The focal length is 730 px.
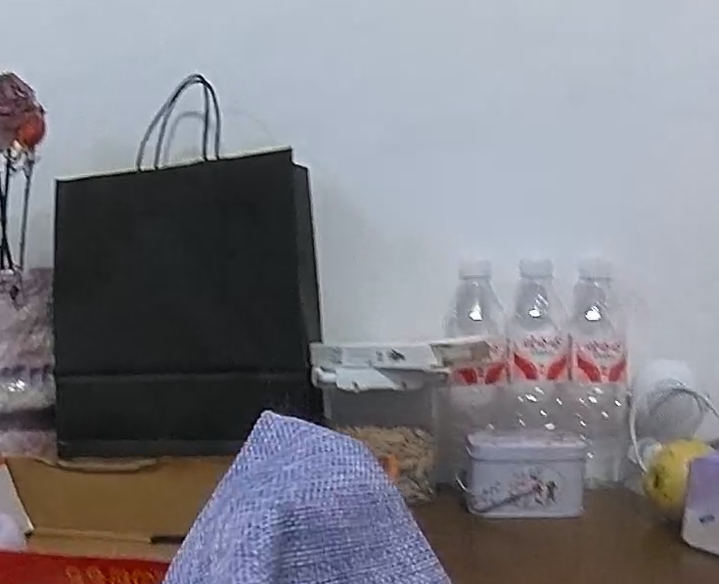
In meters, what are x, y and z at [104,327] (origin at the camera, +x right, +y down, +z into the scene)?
(-0.240, 0.029, 0.660)

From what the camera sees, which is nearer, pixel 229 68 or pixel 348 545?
pixel 348 545

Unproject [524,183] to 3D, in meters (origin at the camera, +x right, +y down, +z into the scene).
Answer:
(0.170, -0.115, 0.733)

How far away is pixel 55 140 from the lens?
77.5 cm

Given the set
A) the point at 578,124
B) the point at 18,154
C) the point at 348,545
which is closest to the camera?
the point at 348,545

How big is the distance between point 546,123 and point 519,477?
0.36 m

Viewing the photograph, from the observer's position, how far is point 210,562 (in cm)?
14.9

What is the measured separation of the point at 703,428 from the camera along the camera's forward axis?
657 millimetres

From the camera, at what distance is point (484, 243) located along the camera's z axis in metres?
0.74

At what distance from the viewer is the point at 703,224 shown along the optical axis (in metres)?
0.72

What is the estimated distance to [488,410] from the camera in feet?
2.24

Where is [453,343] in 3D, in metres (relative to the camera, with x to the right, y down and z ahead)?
(0.078, 0.041, 0.601)

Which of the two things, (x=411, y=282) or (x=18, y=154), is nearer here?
(x=18, y=154)

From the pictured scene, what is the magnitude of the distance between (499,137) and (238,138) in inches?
10.64

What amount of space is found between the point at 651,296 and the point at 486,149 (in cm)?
22.4

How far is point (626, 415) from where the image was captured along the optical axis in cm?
67.5

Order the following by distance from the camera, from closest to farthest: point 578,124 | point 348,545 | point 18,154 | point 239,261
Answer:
point 348,545 → point 18,154 → point 239,261 → point 578,124

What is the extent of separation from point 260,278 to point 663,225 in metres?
0.42

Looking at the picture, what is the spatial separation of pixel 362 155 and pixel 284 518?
0.62m

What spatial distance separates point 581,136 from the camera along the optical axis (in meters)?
0.73

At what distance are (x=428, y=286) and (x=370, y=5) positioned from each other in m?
0.31

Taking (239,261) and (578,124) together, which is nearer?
(239,261)

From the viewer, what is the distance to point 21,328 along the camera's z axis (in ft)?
2.16
